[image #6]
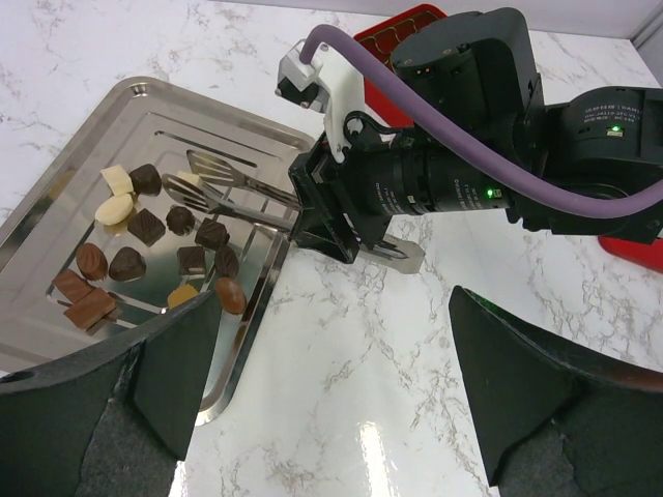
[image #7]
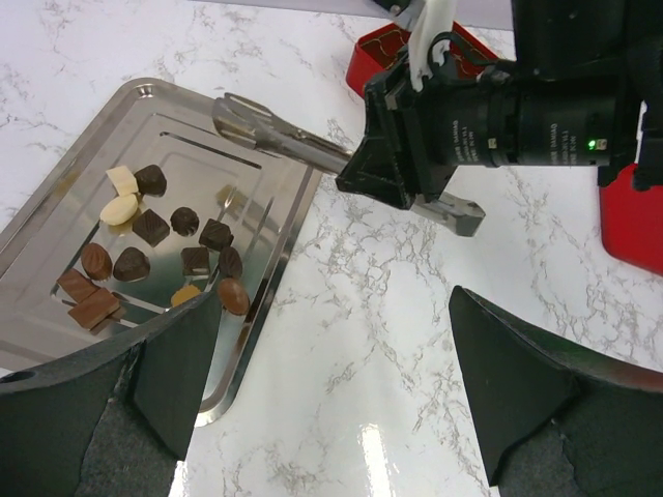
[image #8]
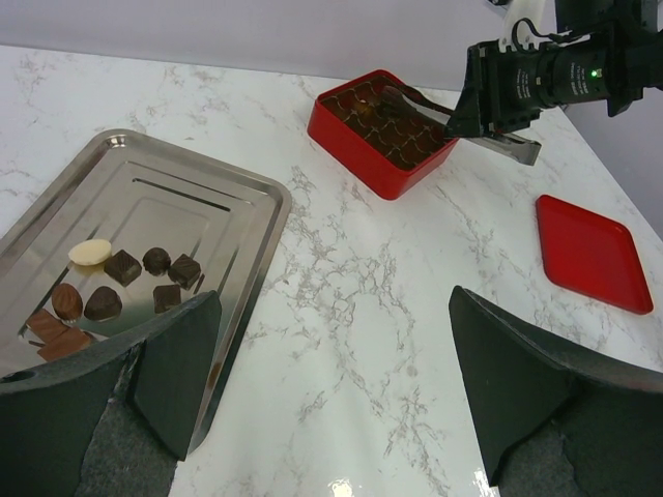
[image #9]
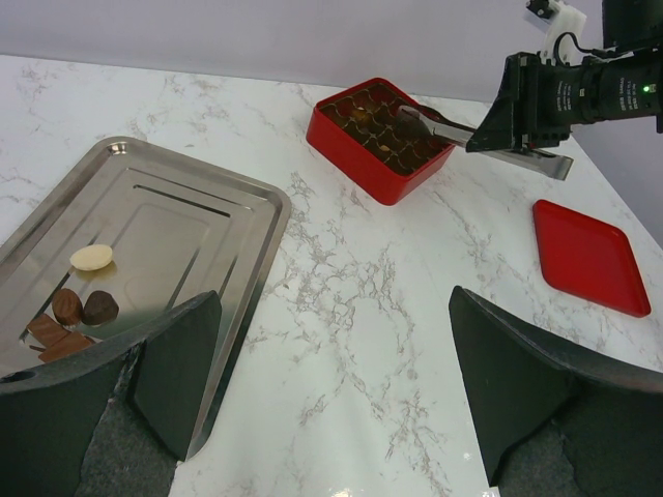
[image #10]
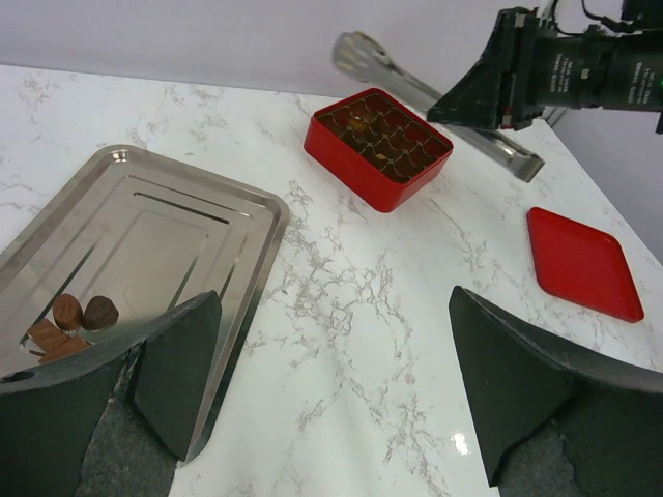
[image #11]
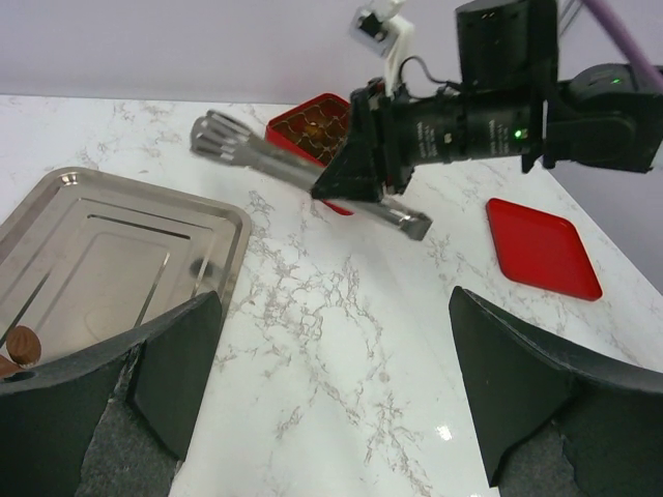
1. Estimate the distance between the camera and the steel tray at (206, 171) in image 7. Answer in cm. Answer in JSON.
{"result_cm": 46.4}
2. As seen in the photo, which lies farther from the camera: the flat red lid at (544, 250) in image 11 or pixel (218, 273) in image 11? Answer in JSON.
{"result": "flat red lid at (544, 250) in image 11"}
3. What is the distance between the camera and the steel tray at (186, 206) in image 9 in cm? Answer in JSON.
{"result_cm": 50.3}
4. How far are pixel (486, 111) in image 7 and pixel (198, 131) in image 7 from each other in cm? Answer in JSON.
{"result_cm": 35.7}
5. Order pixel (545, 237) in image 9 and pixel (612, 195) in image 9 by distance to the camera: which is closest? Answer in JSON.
{"result": "pixel (545, 237) in image 9"}
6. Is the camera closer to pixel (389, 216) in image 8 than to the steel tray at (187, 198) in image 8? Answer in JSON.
{"result": false}
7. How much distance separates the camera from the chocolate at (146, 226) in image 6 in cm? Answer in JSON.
{"result_cm": 40.2}
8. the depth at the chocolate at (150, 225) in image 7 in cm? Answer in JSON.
{"result_cm": 40.3}
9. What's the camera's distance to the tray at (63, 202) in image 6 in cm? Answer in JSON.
{"result_cm": 41.0}
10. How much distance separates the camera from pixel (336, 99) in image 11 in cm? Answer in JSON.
{"result_cm": 71.4}
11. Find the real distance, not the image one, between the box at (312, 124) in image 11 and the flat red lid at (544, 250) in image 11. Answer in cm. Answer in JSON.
{"result_cm": 45.6}
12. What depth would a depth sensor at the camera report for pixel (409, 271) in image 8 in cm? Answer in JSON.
{"result_cm": 53.8}
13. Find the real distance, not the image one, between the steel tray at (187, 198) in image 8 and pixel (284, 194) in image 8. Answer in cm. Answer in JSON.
{"result_cm": 12.3}
